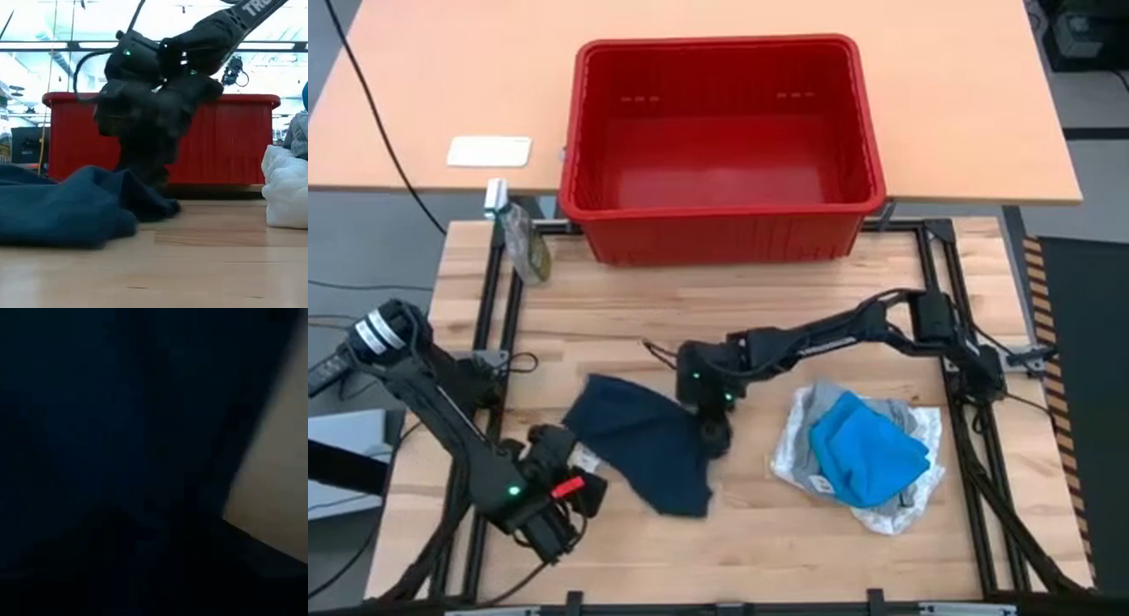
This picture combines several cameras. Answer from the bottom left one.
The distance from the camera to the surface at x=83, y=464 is 12.1 centimeters.
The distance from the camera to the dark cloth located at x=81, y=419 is 12.3 centimeters.
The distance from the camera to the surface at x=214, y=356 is 10.9 centimeters.
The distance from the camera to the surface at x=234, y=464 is 10.2 centimeters.
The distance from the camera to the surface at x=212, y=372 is 10.9 centimeters.
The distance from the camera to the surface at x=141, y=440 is 11.5 centimeters.
